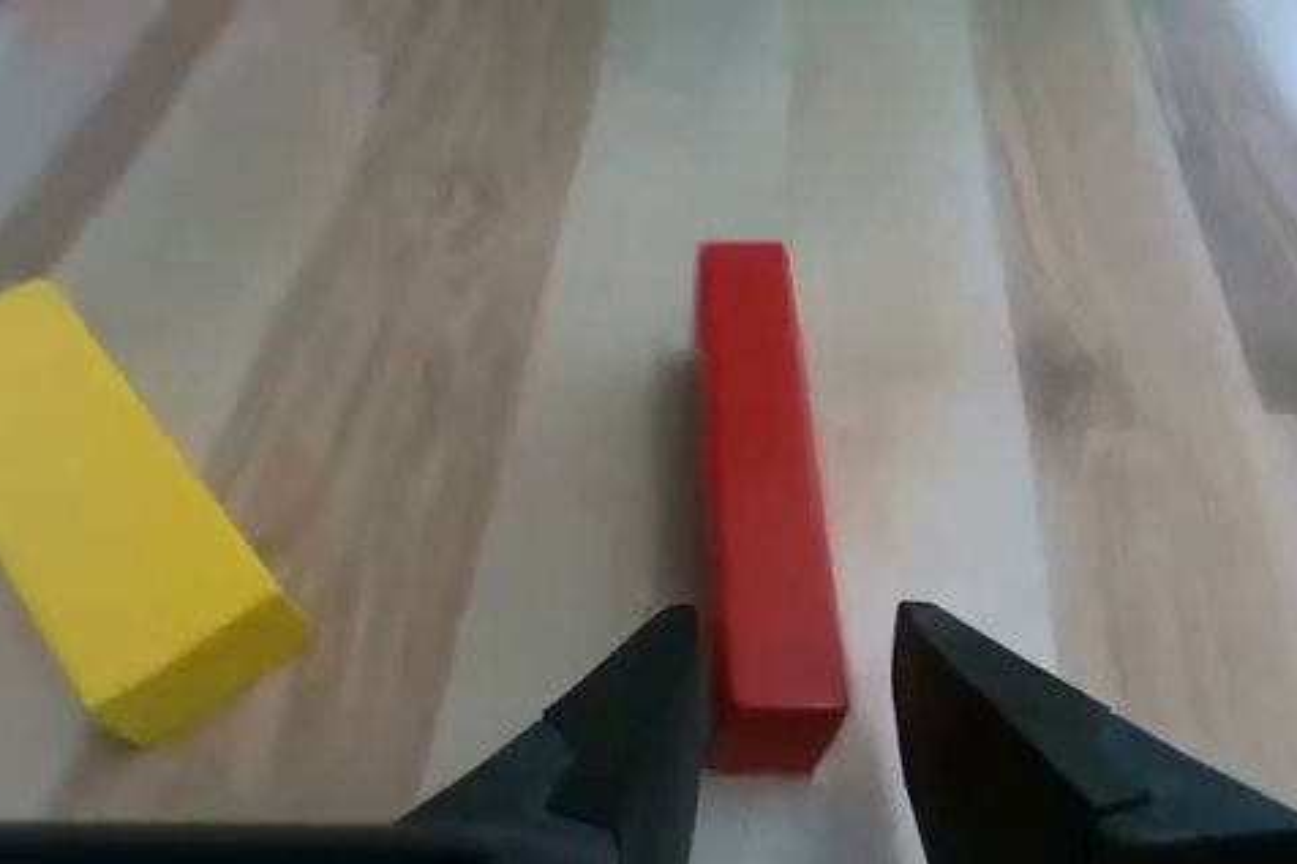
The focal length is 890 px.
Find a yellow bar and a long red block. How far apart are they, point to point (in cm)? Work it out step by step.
Yellow bar: at (170, 622), depth ≈ 10.9 cm
Long red block: at (777, 609), depth ≈ 10.6 cm
Offset in the image plane ≈ 7.5 cm
Depth offset = 10.9 − 10.6 = 0.3 cm
Distance = √(offset in the image plane² + depth offset²) = √(7.5² + 0.3²) = 7.5 cm
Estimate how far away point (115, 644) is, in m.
0.107
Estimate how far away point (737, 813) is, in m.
0.115
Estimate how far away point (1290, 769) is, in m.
0.122
